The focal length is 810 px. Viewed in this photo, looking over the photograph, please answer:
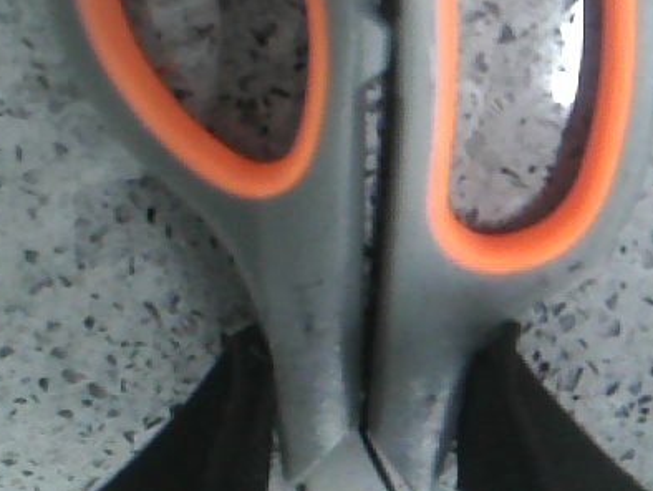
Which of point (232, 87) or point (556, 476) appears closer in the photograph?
point (556, 476)

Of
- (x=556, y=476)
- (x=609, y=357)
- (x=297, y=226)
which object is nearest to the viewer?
(x=556, y=476)

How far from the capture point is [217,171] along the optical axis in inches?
4.15

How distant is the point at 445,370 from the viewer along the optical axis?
0.111m

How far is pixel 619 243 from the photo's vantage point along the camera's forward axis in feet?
0.385

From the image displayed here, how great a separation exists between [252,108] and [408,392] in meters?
0.045

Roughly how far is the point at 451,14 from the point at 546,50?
1.7 centimetres

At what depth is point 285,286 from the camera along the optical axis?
10.6cm

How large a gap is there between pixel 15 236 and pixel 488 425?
0.247ft

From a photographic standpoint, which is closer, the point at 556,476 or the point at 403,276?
the point at 556,476

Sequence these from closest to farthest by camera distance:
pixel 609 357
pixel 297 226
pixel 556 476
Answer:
pixel 556 476, pixel 297 226, pixel 609 357

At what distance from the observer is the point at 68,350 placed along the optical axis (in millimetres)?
133

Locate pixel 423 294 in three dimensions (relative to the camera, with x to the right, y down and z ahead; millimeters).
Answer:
(13, 6, 107)

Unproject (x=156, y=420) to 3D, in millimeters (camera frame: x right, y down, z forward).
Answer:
(-27, 27, 136)

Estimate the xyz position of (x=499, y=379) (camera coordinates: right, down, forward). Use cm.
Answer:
(2.1, 1.6, 10.1)

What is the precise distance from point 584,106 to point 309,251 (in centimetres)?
4.4

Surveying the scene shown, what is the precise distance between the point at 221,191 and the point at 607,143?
5.1 cm

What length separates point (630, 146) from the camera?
0.105 meters

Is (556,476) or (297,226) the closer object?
(556,476)

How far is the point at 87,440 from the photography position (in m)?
0.138

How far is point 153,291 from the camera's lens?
12.8 centimetres

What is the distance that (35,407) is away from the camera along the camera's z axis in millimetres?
137
